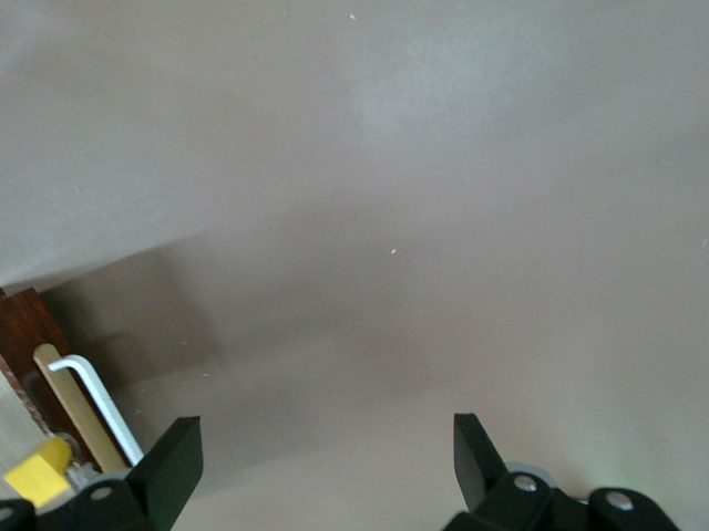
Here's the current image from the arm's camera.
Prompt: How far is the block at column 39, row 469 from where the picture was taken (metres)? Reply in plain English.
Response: The block at column 39, row 469 is at a depth of 0.442 metres.

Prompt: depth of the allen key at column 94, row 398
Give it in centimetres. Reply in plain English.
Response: The z-distance from the camera to the allen key at column 94, row 398 is 48.0 centimetres.

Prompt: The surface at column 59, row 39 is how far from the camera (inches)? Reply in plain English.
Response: The surface at column 59, row 39 appears at a camera distance of 19.2 inches.

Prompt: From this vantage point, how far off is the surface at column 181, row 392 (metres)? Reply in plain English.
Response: The estimated depth of the surface at column 181, row 392 from the camera is 0.610 metres.

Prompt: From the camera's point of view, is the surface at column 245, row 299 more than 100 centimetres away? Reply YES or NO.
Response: NO

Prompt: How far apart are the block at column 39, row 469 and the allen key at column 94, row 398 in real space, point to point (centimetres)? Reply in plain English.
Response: The distance separating the block at column 39, row 469 and the allen key at column 94, row 398 is roughly 8.0 centimetres.

